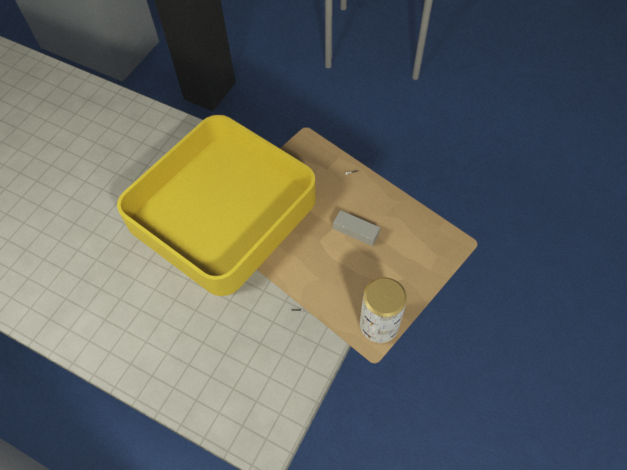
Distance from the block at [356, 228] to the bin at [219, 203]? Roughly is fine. 0.27 m
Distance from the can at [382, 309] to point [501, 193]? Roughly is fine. 1.53 m
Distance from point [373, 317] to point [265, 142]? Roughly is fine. 0.42 m
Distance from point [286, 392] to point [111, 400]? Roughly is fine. 1.15 m
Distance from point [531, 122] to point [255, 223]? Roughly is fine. 1.71 m
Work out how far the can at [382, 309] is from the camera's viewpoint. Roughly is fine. 0.90 m
